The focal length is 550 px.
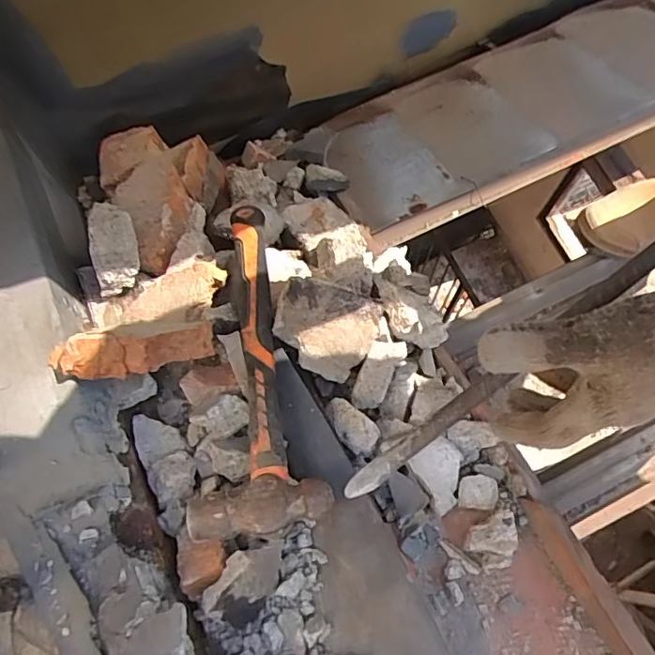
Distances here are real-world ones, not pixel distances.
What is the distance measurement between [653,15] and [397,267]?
836mm

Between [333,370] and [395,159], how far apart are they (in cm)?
45.0

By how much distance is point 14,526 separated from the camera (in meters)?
0.445

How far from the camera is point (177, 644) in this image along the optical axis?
1.310 ft

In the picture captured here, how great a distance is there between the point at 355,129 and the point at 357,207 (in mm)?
195

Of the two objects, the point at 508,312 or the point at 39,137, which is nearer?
the point at 508,312

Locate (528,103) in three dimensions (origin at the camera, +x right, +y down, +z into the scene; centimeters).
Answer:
(34.9, -38.8, 94.6)

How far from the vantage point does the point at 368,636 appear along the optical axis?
1.431 ft

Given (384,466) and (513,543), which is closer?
(384,466)

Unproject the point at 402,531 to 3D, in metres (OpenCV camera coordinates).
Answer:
(0.070, 0.192, 0.514)

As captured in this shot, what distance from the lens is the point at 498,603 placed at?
482mm

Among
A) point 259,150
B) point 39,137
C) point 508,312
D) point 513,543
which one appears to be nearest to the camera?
point 513,543

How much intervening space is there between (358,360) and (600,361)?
0.318 m

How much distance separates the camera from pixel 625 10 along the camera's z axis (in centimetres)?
105.7

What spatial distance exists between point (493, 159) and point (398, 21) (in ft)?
1.345

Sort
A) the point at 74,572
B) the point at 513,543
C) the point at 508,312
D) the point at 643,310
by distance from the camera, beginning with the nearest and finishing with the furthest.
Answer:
1. the point at 643,310
2. the point at 74,572
3. the point at 513,543
4. the point at 508,312

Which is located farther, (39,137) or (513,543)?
(39,137)

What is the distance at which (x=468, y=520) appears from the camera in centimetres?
52.4

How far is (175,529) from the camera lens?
1.647 ft

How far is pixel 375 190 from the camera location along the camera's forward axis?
0.837 m

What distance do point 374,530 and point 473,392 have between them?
0.642 ft

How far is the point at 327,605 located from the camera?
471mm

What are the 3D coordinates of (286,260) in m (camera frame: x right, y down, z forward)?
(-0.052, -0.085, 0.696)
